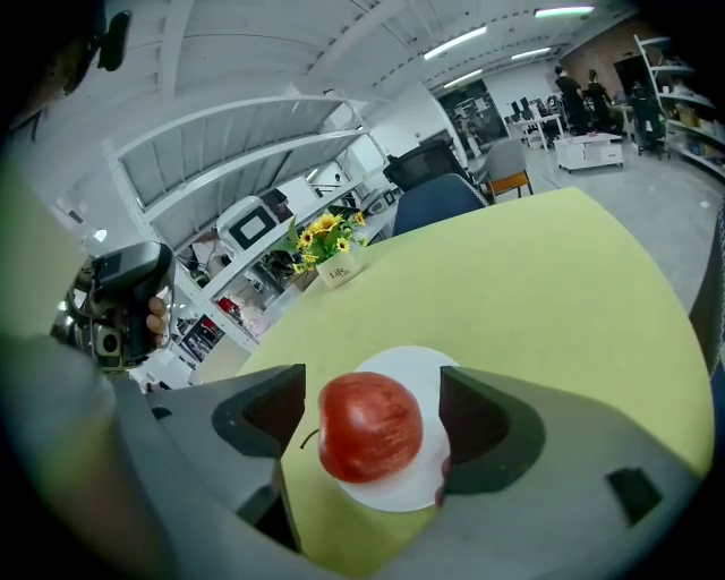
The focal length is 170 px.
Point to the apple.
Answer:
[372, 428]

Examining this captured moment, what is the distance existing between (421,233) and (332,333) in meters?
0.316

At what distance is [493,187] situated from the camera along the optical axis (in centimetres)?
104.7

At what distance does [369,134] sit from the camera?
4.628 ft

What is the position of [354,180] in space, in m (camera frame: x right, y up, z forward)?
(-0.109, 0.827, 1.237)

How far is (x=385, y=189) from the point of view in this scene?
1673mm

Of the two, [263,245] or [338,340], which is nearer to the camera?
[338,340]

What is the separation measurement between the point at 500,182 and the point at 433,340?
59.16 inches

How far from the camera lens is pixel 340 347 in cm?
26.2

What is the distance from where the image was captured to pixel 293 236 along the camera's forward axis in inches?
15.60

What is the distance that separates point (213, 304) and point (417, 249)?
2.558ft

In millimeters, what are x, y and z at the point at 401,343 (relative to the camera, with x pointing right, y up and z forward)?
(42, -73, 201)

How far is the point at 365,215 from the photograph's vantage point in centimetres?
188.6

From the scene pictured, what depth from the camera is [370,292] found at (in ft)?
1.107

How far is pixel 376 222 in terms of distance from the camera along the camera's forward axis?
1469 millimetres

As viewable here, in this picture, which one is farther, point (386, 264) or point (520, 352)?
point (386, 264)

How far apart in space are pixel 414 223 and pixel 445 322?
1.954 ft
